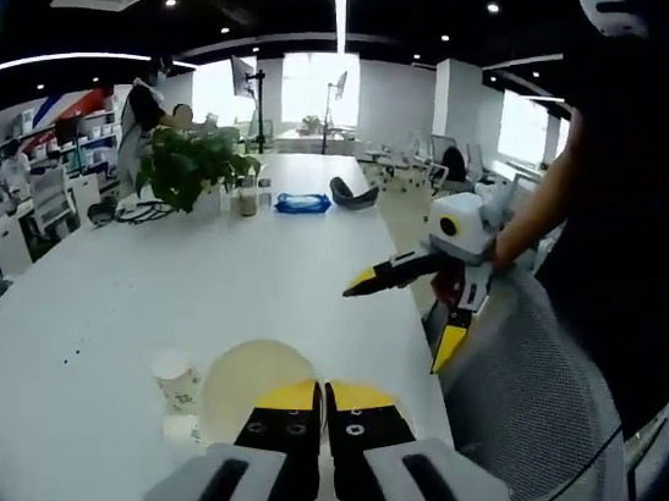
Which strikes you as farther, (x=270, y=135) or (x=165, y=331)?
(x=270, y=135)

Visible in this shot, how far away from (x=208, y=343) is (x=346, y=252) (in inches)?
14.99

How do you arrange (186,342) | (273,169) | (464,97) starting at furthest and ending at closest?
(464,97) > (273,169) > (186,342)

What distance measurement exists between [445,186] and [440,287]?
8.684 ft

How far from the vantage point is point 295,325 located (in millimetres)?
404

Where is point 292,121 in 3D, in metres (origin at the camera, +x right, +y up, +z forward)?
(-0.888, 2.874, 5.195)

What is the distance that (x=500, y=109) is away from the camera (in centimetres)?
403.9

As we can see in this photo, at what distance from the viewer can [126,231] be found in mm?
659

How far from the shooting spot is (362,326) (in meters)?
0.412

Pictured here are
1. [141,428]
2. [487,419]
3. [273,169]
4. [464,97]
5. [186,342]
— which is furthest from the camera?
[464,97]

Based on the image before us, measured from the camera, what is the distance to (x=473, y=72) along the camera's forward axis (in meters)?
3.653

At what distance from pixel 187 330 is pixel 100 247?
546 mm

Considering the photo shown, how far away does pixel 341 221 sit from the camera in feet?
2.562

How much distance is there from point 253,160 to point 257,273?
42.2 centimetres

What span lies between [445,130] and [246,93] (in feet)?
12.708

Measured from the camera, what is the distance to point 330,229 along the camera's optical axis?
730 mm

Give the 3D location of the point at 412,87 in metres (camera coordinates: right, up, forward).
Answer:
(1.770, 3.607, 4.713)

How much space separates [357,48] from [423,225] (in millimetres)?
4386

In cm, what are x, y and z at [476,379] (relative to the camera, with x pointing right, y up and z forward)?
(21.4, -18.8, 30.8)

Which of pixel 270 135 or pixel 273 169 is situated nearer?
pixel 273 169

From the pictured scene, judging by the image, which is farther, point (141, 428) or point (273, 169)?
point (273, 169)

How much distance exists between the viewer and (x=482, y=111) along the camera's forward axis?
13.273 ft

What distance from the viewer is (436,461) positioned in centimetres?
4.4
